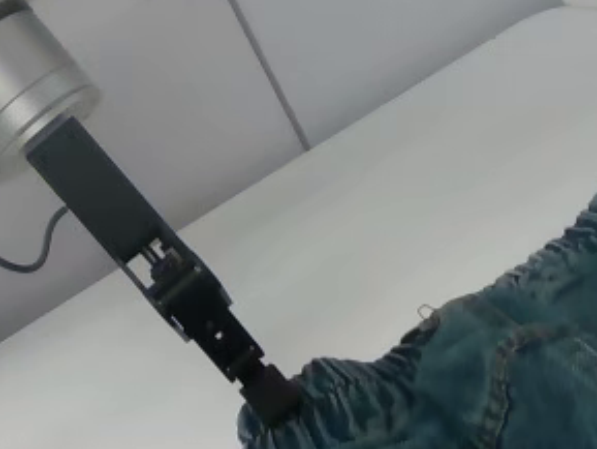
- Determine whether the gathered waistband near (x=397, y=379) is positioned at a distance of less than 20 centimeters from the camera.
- no
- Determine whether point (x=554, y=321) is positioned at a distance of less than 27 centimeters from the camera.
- no
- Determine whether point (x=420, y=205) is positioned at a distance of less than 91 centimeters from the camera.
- yes
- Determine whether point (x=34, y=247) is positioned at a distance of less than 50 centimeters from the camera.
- no
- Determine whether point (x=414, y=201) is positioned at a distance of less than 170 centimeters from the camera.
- yes
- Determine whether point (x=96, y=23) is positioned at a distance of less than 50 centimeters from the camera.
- no
